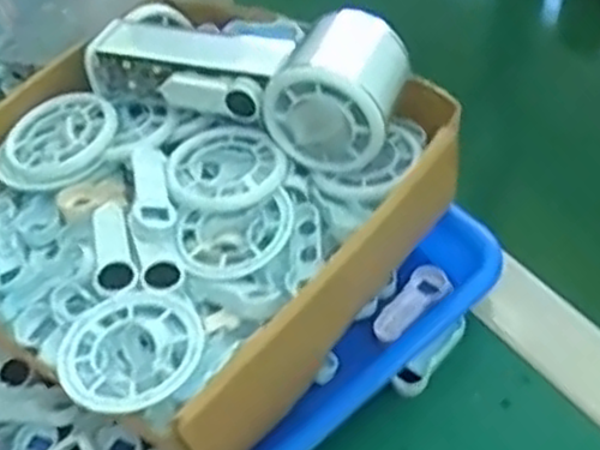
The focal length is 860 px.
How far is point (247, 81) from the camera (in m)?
0.399
